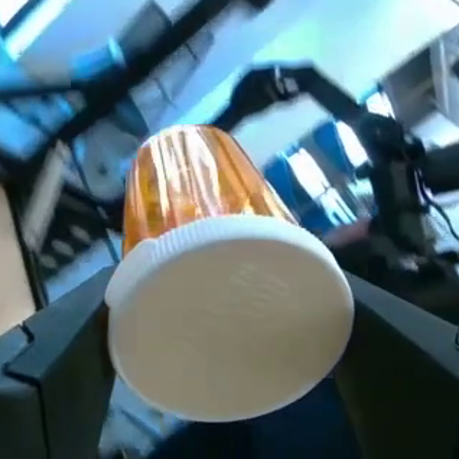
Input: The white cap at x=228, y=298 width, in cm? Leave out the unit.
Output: 4
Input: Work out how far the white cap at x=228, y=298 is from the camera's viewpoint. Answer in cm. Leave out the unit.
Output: 8
